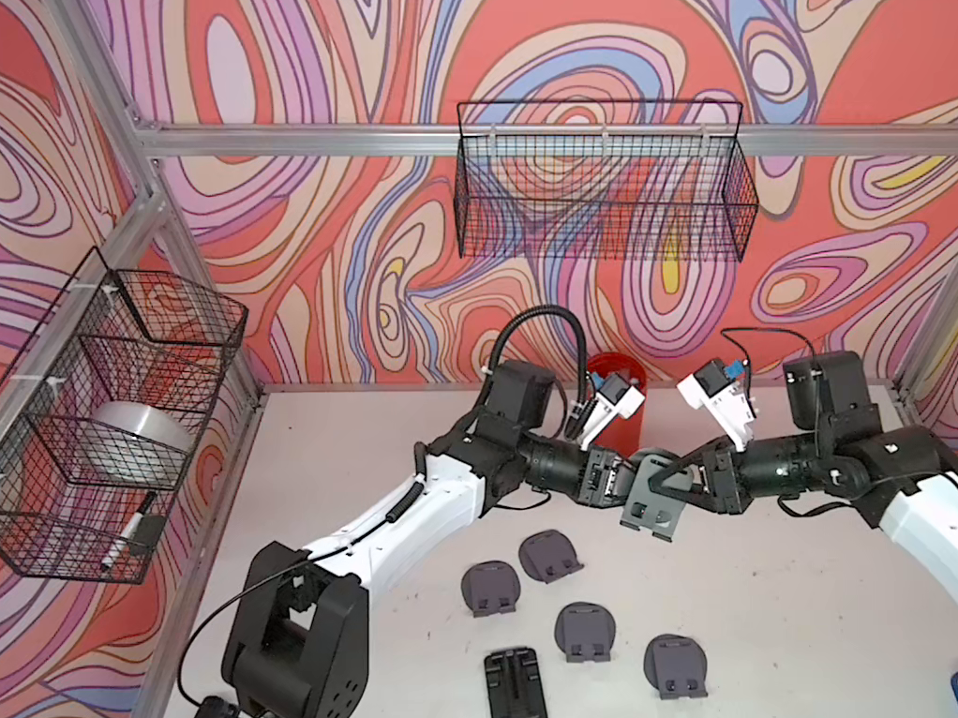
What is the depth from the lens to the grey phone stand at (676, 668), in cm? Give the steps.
Opposite edges: (641, 668), (711, 668)
Physical span ≈ 8.9 cm
Apparent span = 711 − 641 = 70 px
Focal length ≈ 690 px
Depth = focal length × physical span ÷ apparent span = 690 × 8.9 ÷ 70 = 87.7 cm
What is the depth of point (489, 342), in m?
1.192
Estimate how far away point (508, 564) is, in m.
1.000
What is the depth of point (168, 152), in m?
0.915
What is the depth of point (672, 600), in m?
0.965
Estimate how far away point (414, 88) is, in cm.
88.5
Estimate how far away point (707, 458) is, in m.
0.665
